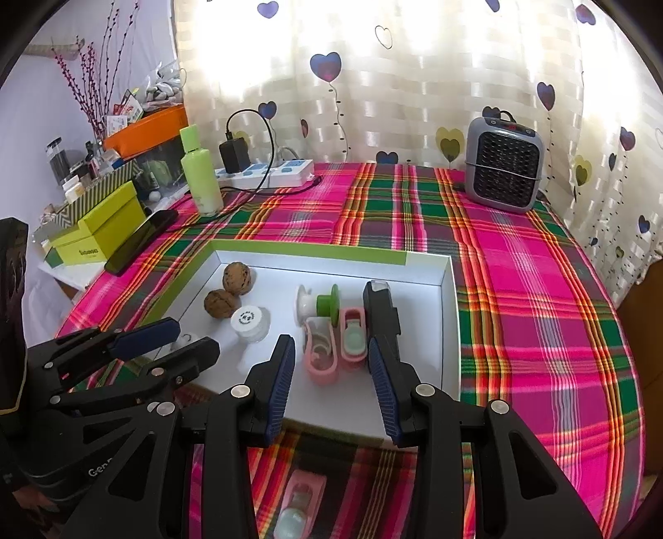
[request] point (x=540, y=328) further than 11 cm from cam
Format: JSON
[reply] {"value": true}
[request] Which object, point (x=488, y=356) or point (x=477, y=425), has more distance to the camera? Format: JSON
[reply] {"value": "point (x=488, y=356)"}
[request] Tell me which of point (x=343, y=356) and point (x=285, y=361) is more distant from the lens. Format: JSON
[reply] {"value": "point (x=343, y=356)"}
[request] Where along the depth axis is point (x=417, y=360), counting from the camera? Use centimetres. A rough figure will do. Format: JSON
[reply] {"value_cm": 17}
[request] From this vantage point, how far off is point (x=266, y=315)? Use centimetres. A rough figure will do. Format: JSON
[reply] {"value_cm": 21}
